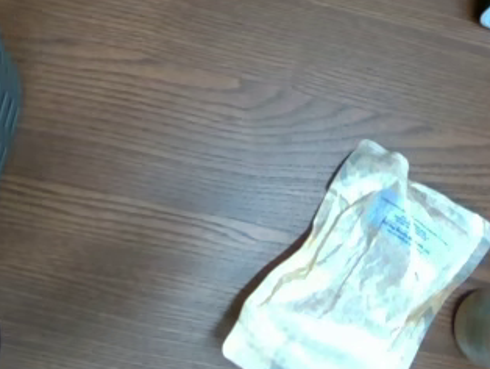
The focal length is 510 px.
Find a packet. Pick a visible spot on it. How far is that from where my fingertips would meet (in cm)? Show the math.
Where the fingertips would meet: pixel (238, 327), depth ≈ 9.5 cm
Packet: pixel (340, 310), depth ≈ 41.4 cm
Ahead = object depth - fingertip depth = 41.4 - 9.5 = 31.9 cm
Right of the fingertips ≈ 8.0 cm
Down from the fingertips ≈ 9.9 cm
Straight-line distance = √(ahead² + right² + down²) = √(31.9² + 8.0² + 9.9²) = 34.3 cm
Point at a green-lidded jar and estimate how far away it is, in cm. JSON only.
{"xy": [479, 316], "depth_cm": 41.5}
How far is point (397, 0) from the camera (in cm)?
49.0
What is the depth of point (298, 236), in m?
0.444
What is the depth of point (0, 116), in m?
0.352
